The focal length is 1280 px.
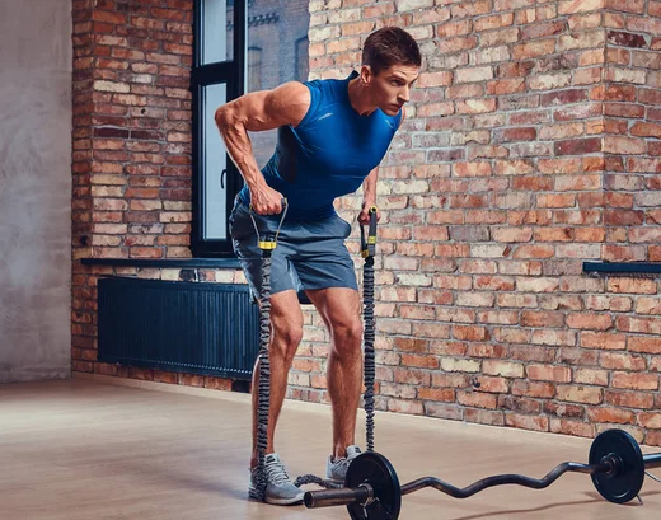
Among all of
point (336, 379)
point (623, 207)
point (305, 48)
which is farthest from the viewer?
point (305, 48)

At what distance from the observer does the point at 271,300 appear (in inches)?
161

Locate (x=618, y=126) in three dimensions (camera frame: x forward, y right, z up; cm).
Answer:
(506, 113, 53)

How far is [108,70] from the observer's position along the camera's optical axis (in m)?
7.64

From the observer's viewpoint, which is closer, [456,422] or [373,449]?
[373,449]

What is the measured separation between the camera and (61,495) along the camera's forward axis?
4088 mm

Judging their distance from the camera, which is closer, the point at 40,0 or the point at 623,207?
the point at 623,207

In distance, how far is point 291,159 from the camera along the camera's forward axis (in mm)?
4029

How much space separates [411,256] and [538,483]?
207 centimetres

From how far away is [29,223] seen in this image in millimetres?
7519

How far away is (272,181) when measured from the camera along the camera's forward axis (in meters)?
4.13

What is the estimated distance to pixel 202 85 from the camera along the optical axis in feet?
26.0

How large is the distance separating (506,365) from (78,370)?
3.27 metres

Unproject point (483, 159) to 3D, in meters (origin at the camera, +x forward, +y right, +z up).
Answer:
(5.49, 0.65, 0.43)

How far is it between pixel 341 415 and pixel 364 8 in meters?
2.45

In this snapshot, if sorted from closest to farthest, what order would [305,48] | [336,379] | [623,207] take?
[336,379] → [623,207] → [305,48]

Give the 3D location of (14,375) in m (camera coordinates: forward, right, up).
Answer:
(7.47, -1.84, -0.67)

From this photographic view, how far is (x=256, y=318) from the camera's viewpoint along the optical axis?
6.60 metres

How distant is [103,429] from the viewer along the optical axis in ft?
18.5

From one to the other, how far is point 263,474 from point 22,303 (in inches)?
151

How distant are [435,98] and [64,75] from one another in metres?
2.88

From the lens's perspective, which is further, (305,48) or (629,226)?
(305,48)

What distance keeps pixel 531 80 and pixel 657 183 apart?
2.17 ft
